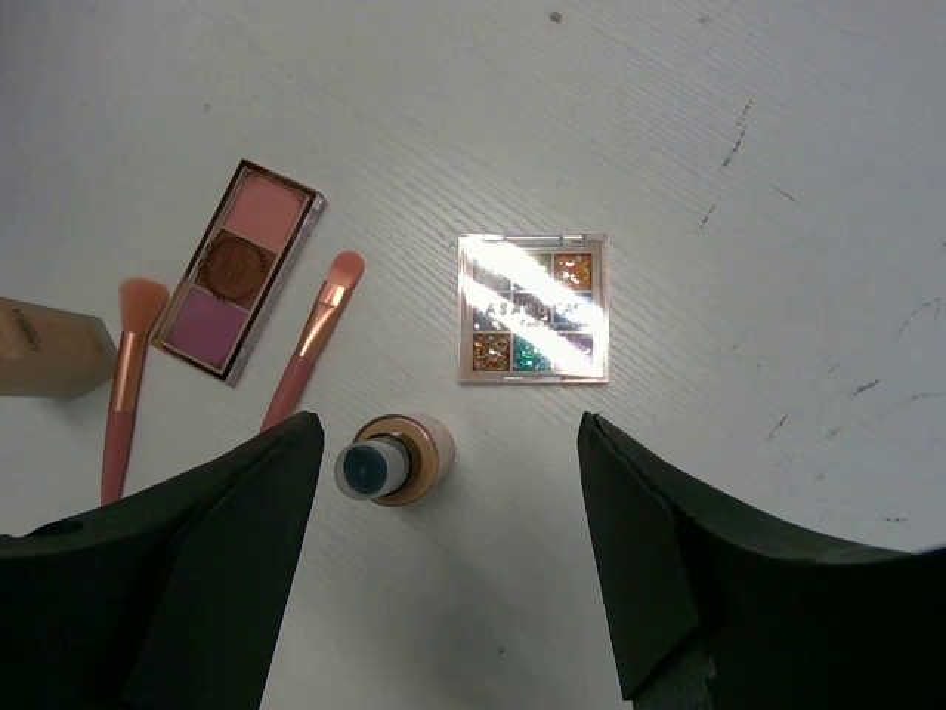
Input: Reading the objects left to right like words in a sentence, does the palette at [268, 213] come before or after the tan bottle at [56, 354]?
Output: after
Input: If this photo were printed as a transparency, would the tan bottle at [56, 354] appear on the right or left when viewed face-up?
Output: left
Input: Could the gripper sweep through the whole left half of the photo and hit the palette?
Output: yes
